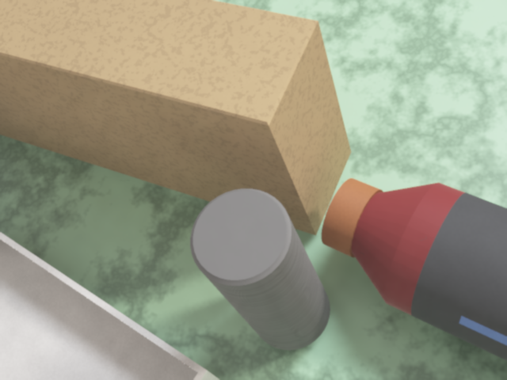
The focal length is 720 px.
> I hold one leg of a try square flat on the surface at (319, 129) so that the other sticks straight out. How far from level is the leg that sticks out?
0 deg
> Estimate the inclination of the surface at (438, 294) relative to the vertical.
41 deg
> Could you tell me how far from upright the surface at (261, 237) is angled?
90 deg
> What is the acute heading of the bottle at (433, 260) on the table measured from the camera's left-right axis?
31 deg
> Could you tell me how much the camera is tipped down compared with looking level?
60 deg
